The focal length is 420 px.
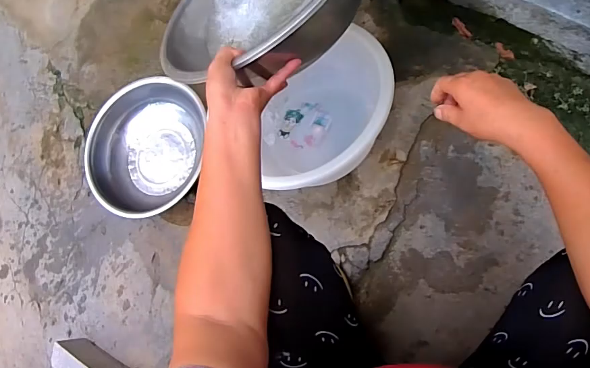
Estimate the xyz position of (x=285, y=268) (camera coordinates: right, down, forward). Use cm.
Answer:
(-1.1, 9.3, 45.2)

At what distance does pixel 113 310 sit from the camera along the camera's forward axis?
102.6cm

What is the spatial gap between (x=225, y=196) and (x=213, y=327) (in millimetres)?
127

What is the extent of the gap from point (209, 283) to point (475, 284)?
1.965 ft

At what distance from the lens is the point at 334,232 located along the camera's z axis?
2.910 feet

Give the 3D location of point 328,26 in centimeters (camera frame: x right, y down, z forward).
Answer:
(4.2, -20.9, 52.5)

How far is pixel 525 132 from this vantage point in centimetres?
34.1

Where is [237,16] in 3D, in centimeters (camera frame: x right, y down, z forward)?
(-10.9, -29.5, 70.3)

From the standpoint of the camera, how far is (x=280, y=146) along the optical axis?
99.6 centimetres

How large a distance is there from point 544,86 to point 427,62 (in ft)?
0.888

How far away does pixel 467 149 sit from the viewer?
0.801 metres

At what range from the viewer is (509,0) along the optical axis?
2.230 feet

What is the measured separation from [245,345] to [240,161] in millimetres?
181

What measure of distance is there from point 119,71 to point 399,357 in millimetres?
1083

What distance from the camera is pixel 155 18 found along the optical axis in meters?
1.163

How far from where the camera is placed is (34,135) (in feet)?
4.053

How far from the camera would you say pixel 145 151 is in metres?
1.073
